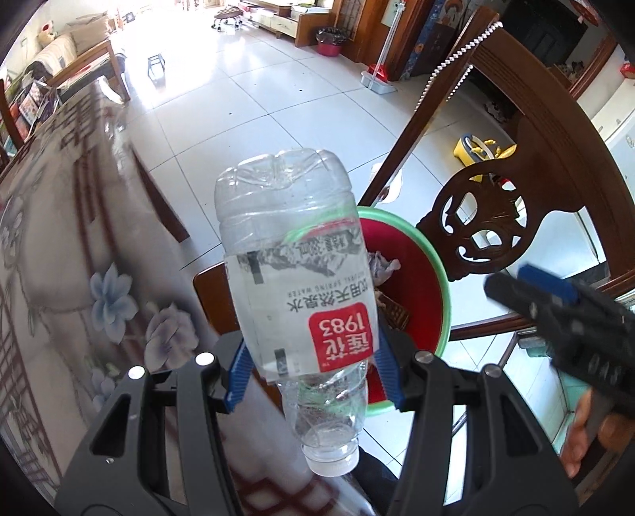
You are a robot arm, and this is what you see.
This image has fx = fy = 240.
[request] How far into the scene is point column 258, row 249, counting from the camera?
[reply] roughly 8.3 cm
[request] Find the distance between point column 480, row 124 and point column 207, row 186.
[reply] roughly 243.7 cm
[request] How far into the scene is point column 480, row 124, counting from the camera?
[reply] roughly 176.2 cm
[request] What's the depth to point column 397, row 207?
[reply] roughly 117.9 cm
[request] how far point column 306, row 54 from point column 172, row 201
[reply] roughly 174.2 cm
